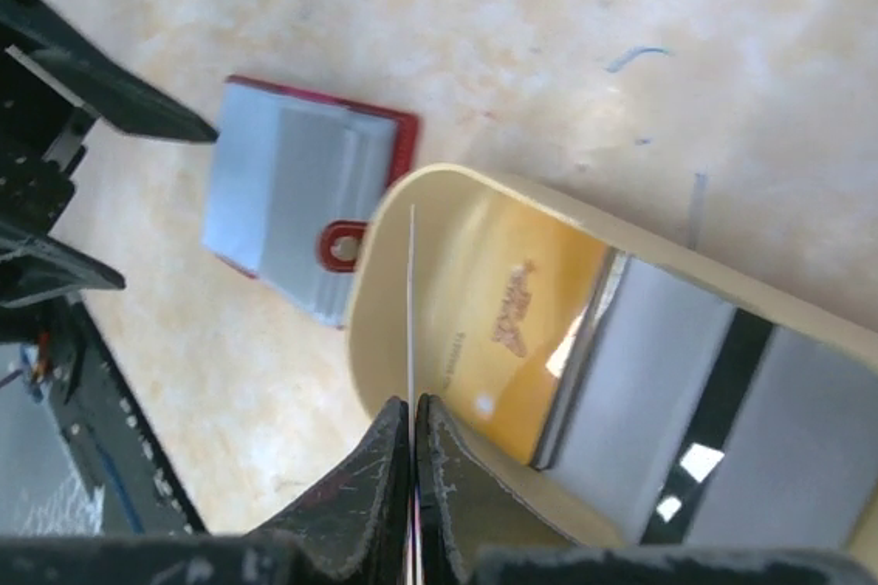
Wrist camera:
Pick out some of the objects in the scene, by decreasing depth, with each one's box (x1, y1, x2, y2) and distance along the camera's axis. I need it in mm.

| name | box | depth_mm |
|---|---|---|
| red and gray notebook | [203, 76, 420, 327] | 319 |
| orange book | [426, 197, 607, 463] | 232 |

